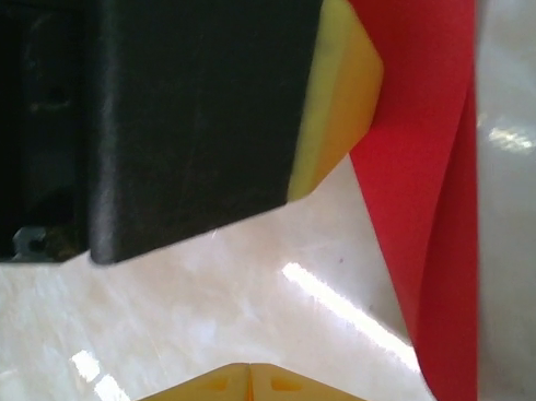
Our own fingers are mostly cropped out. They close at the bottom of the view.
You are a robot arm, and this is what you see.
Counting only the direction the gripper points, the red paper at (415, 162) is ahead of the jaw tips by 1.0 in.
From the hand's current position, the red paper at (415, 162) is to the right.
